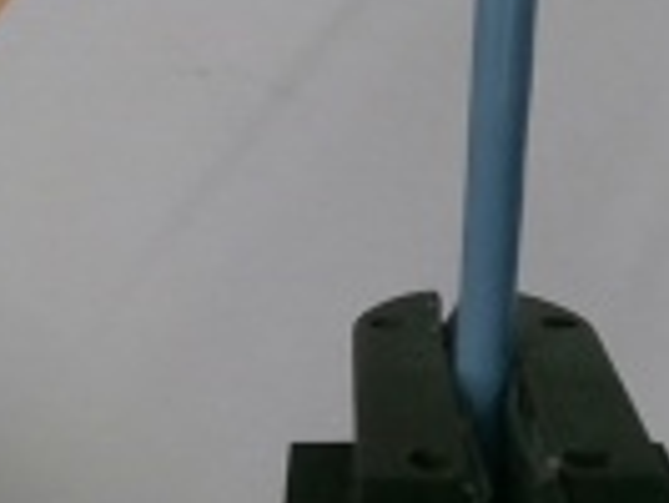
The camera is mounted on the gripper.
the spot at x=284, y=138 camera distance (meters) = 0.33
lens-to-spot at x=57, y=495 distance (meters) = 0.32
camera range to the spot at x=248, y=208 (meters) = 0.33
